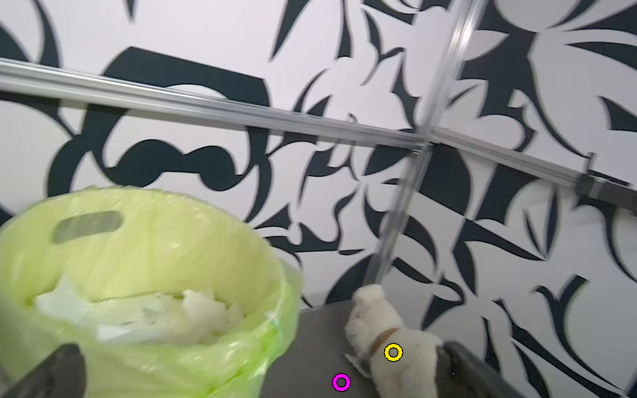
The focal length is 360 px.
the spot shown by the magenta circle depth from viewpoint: 73.8 cm.
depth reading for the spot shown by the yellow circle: 70.6 cm.
